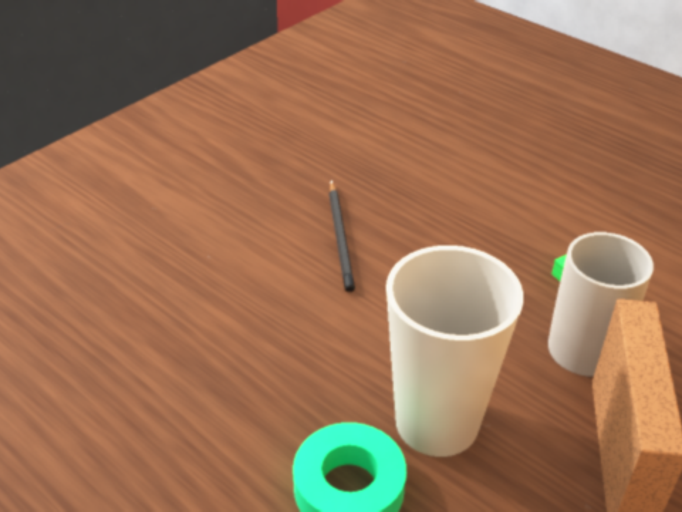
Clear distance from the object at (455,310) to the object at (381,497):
0.5 inches
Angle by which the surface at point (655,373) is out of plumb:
90°
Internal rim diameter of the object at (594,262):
1.9 inches
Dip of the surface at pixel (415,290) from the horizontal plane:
84°
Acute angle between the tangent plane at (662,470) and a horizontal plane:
90°
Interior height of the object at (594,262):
3.1 inches
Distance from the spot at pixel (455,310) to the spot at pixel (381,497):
4.5 inches
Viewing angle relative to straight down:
49°
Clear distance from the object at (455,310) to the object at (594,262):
2.5 inches
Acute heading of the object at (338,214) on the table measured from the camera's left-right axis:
84°
